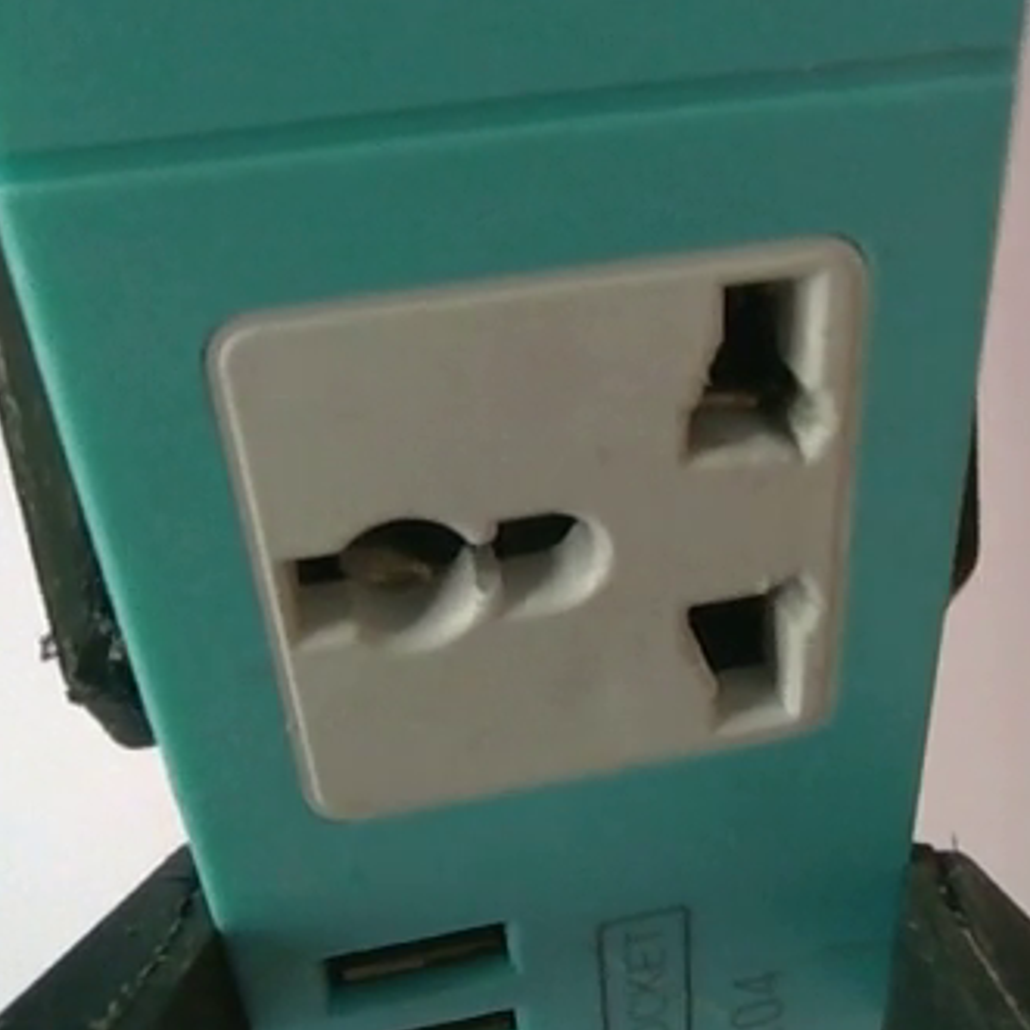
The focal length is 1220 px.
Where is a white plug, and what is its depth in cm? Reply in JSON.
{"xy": [546, 502], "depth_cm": 6.8}
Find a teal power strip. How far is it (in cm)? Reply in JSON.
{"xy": [571, 1006], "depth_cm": 9.0}
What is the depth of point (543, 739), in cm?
7.6
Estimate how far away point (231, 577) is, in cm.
6.8
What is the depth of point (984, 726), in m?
0.58
